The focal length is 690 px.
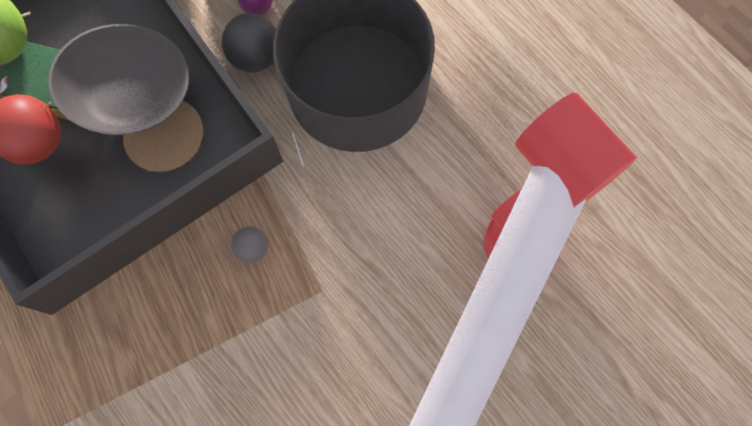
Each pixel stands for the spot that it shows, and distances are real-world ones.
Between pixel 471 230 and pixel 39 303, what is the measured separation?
1.503 ft

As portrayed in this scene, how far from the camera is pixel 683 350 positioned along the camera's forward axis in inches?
28.34

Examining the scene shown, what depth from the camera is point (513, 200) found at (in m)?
0.648

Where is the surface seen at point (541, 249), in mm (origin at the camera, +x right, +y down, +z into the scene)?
(107, 24, 446)

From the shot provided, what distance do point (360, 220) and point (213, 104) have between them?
0.733 feet

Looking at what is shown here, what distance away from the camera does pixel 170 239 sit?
0.763 meters

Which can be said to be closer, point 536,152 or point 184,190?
point 536,152

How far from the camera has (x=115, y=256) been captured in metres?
0.718

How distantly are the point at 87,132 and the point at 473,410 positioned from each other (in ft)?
1.860

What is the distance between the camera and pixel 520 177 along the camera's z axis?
0.776m

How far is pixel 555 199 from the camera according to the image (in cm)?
44.1

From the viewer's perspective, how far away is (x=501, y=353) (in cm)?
46.0

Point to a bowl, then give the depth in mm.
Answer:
(118, 79), 782 mm

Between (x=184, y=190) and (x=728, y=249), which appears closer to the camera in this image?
(x=184, y=190)

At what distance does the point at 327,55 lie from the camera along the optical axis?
0.819 metres

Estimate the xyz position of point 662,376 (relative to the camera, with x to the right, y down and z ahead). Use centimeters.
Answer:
(29.7, 17.0, 71.3)

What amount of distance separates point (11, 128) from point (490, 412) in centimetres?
56.3

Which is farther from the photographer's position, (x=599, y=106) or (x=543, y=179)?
(x=599, y=106)
